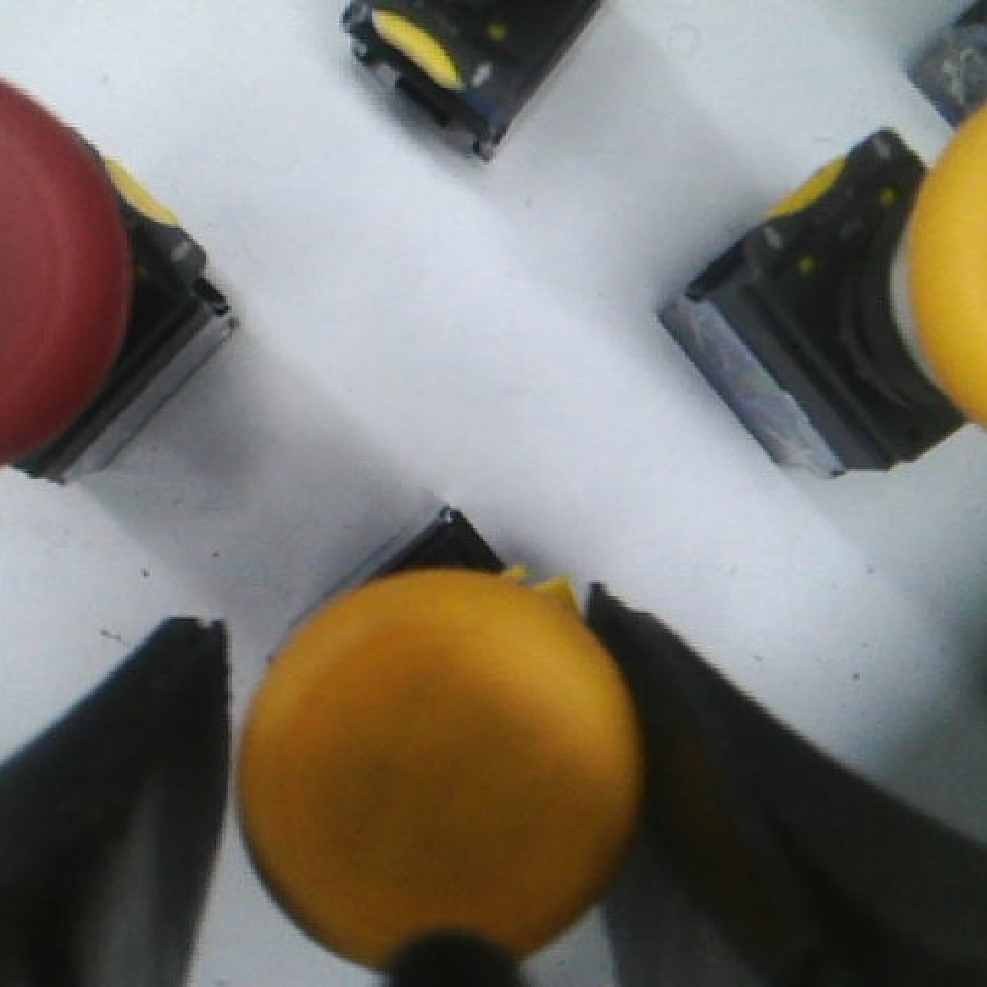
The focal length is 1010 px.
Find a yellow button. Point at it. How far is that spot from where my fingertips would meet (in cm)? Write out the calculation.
Where the fingertips would meet: at (399, 740), depth ≈ 11.6 cm
Yellow button: at (439, 780), depth ≈ 9.2 cm
Forward = object depth − fingertip depth = 9.2 − 11.6 = -2.4 cm
Right of the fingertips ≈ 0.4 cm
Down from the fingertips ≈ -0.3 cm
Distance = √(forward² + right² + down²) = √((-2.4)² + 0.4² + (-0.3)²) = 2.5 cm
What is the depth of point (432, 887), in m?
0.092
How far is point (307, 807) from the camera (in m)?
0.092
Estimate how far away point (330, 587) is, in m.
0.168
